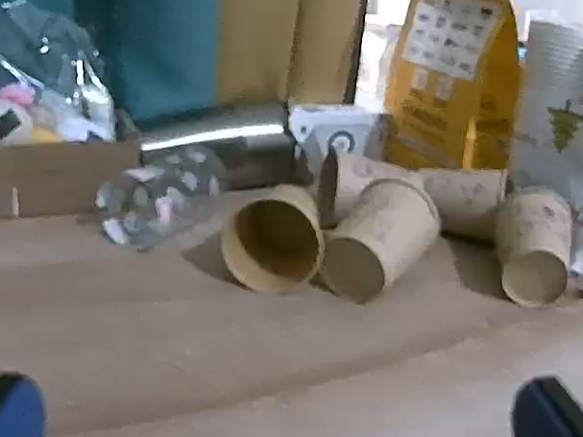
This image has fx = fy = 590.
Input: need distance the tan paper cup located at (269, 243) to the brown paper cup located at (392, 226)
A rough figure will do. Write numbers in words.
Output: Nine centimetres.
Input: Could you tell me the width of the brown paper cup located at (392, 226)? A rough figure will do. Write numbers in words.
Output: Six centimetres.
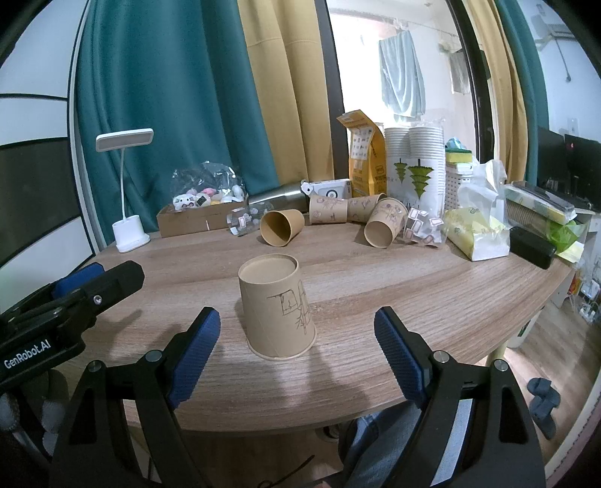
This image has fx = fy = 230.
Input: need distance the cardboard box located at (191, 221) to the brown paper cup located at (280, 329)
A rough figure will do. Write numbers in words.
Output: Forty-eight centimetres.
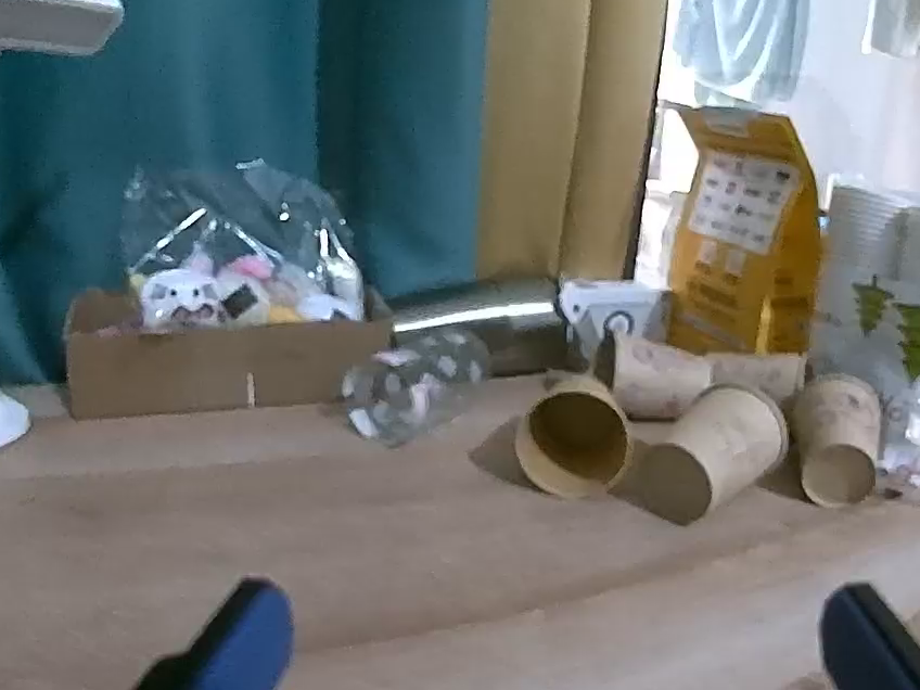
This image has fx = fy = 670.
Input: need distance the tan paper cup located at (732, 436) to the cardboard box located at (124, 368)
A rough figure will do. Write numbers in words.
Output: Forty-two centimetres.
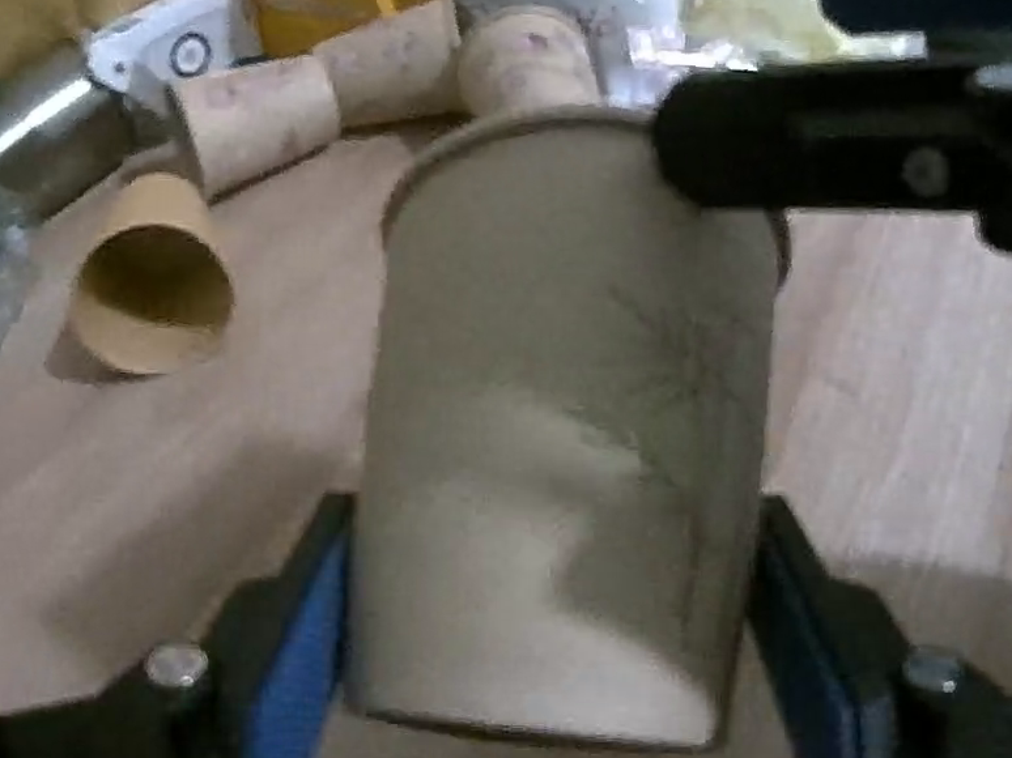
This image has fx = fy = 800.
Input: need distance the brown paper cup located at (253, 120) to the tan paper cup located at (565, 421)
A rough figure will do. Write numbers in words.
Output: Thirty-five centimetres.
